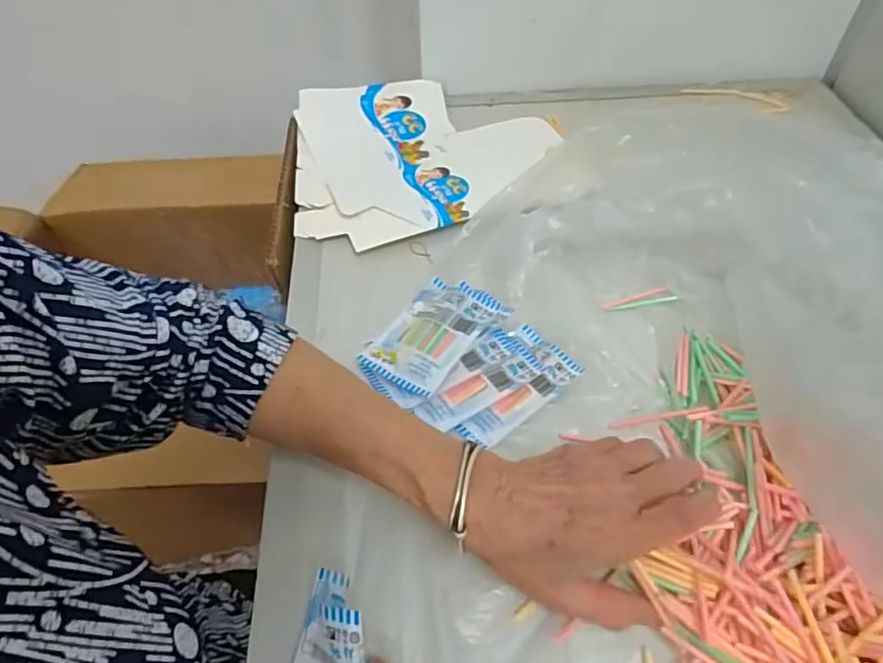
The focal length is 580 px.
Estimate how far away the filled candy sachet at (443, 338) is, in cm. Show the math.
Endpoints: (477, 288), (384, 382)
Real size ≈ 10.2 cm
Size in the image = sqrt((477 - 384)^2 + (382 - 288)^2) = 132 px
Depth = focal length * real size / size in the image = 580 * 10.2 / 132 = 44.8 cm
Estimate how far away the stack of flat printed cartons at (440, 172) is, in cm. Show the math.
Endpoints: (298, 139), (562, 139)
Real size ≈ 28.0 cm
Size in the image = 562 - 298 = 264 px
Depth = focal length * real size / size in the image = 580 * 28.0 / 264 = 61.5 cm
